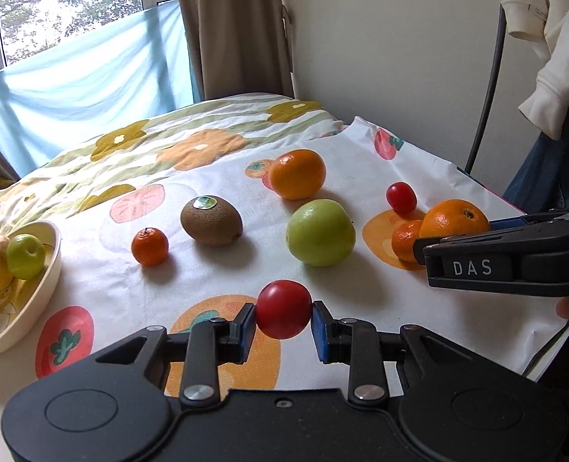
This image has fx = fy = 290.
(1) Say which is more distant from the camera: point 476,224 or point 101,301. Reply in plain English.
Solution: Out of point 476,224 and point 101,301, the one further from the camera is point 101,301.
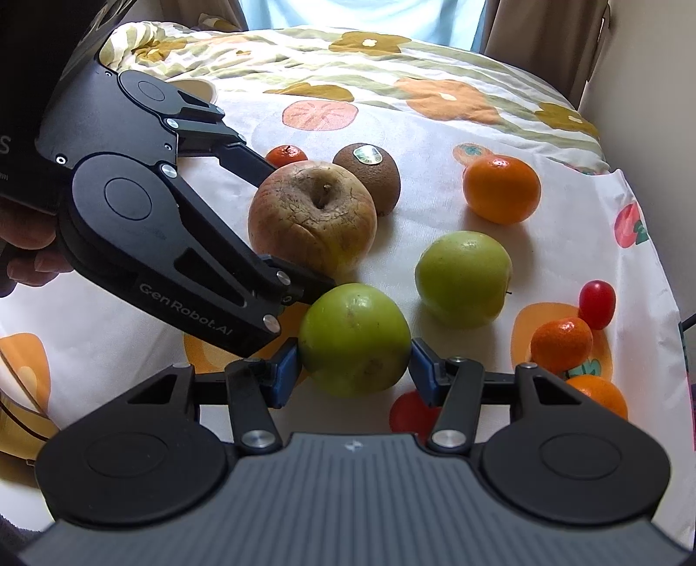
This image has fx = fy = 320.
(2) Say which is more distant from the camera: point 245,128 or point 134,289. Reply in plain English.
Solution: Out of point 245,128 and point 134,289, the one further from the camera is point 245,128.
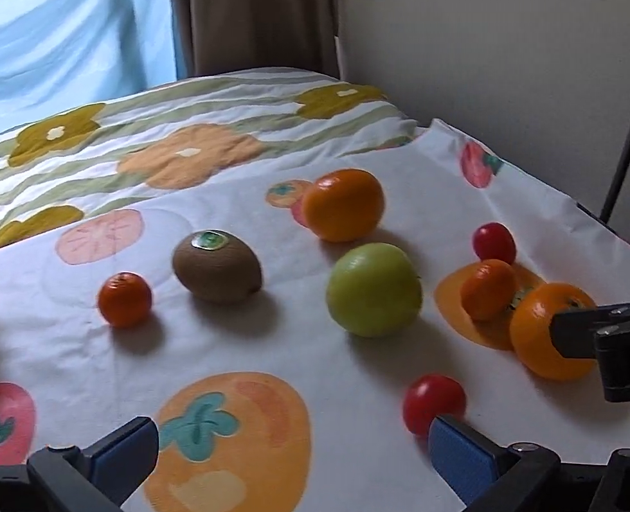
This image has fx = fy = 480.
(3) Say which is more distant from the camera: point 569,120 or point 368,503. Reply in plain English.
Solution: Out of point 569,120 and point 368,503, the one further from the camera is point 569,120.
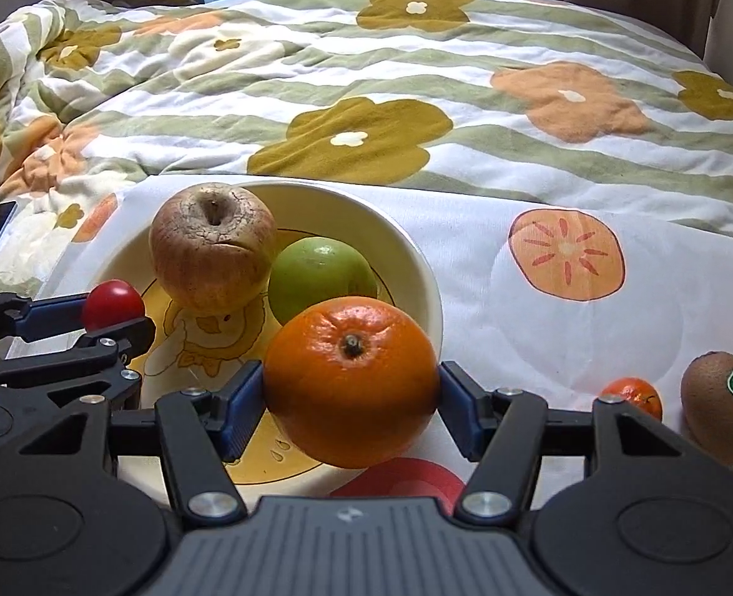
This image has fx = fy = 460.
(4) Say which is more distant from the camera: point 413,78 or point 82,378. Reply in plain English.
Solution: Out of point 413,78 and point 82,378, the one further from the camera is point 413,78.
